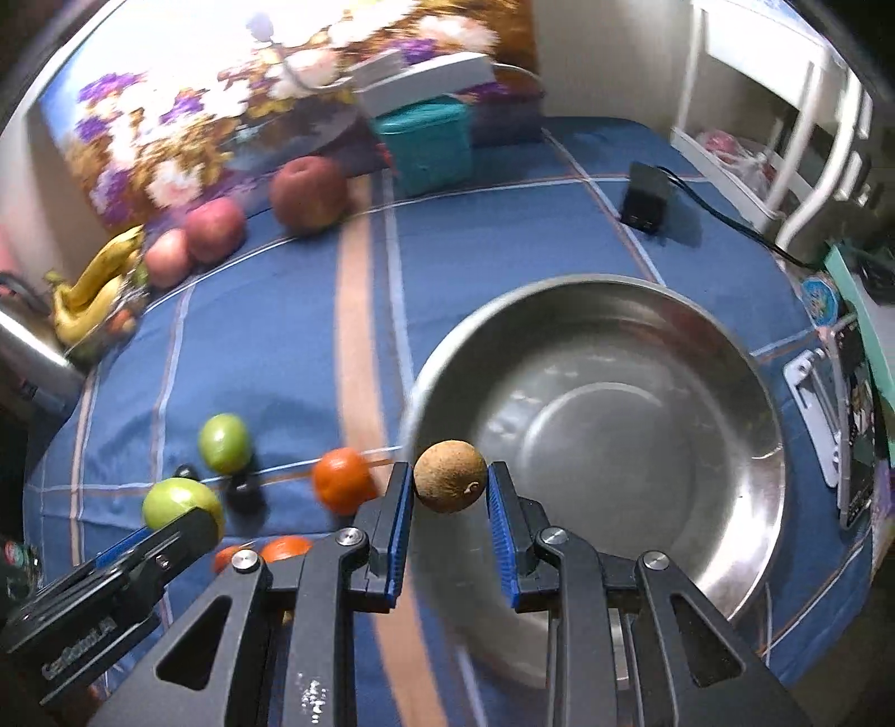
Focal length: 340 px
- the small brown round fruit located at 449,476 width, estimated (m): 0.025
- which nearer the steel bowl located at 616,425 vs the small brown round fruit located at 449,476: small brown round fruit
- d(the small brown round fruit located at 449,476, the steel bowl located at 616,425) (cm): 12.7
